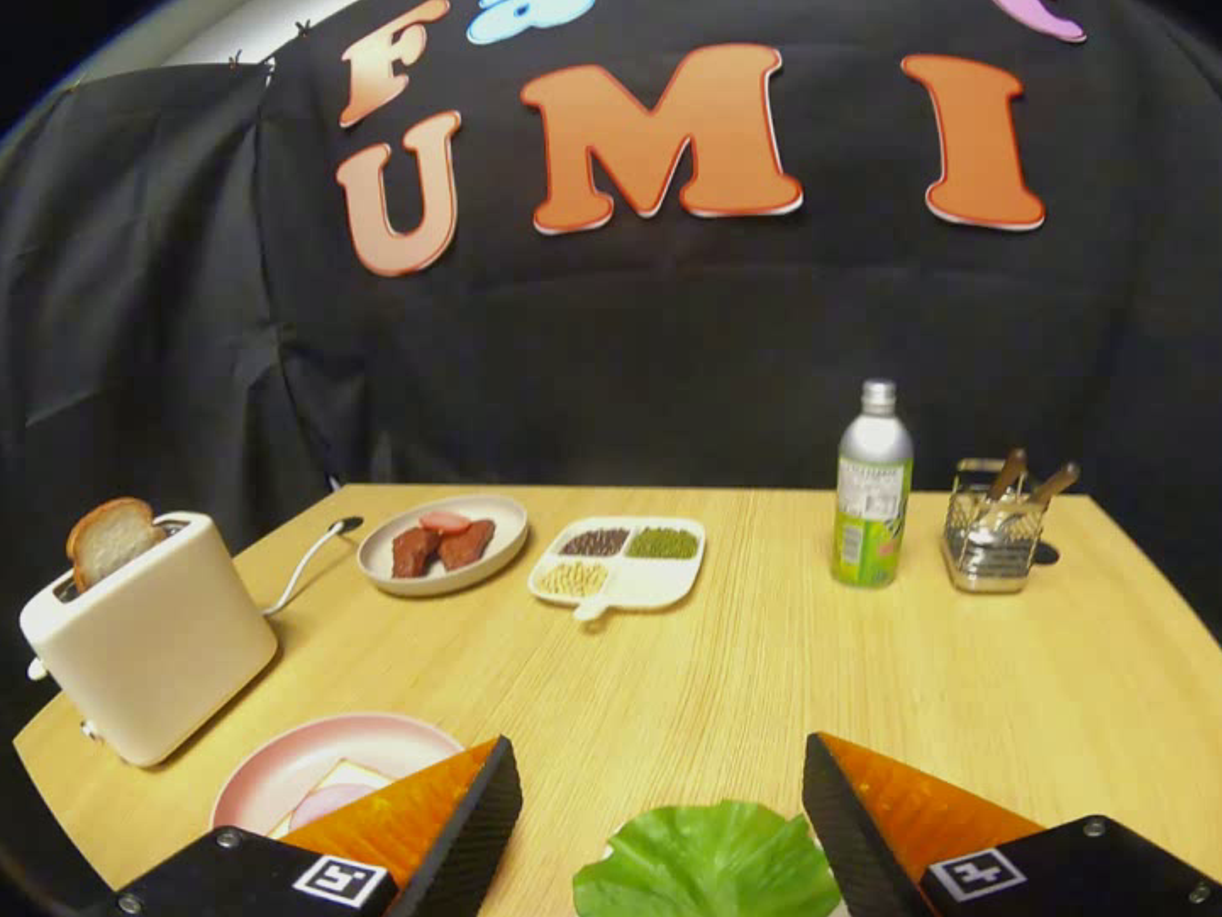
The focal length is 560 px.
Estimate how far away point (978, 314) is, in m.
0.590
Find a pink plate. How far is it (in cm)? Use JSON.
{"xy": [388, 741], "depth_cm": 31.0}
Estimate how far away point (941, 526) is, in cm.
52.9
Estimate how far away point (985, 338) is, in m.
0.602
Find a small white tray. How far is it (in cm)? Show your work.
Position in the image: (644, 580)
Edges: (533, 568), (699, 568)
Apparent size = 699 − 533 = 166 px
True size ≈ 15.9 cm
Depth = focal length × true size / apparent size = 560 × 15.9 / 166 = 53.6 cm
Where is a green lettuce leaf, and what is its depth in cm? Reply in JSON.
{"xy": [705, 902], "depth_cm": 19.0}
